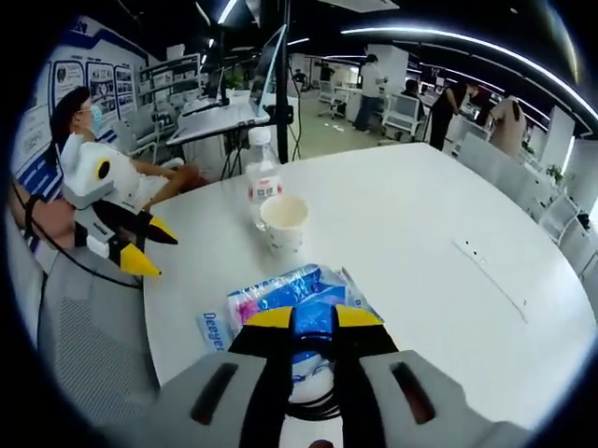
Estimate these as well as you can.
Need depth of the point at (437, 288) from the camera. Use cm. About 26.3cm.
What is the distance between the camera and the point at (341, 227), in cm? About 37.0cm.
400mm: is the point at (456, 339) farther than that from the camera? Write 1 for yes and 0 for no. 0
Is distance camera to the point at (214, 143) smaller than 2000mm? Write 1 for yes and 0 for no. 1
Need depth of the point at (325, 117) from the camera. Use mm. About 4064mm.
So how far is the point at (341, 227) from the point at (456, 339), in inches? About 11.5in.
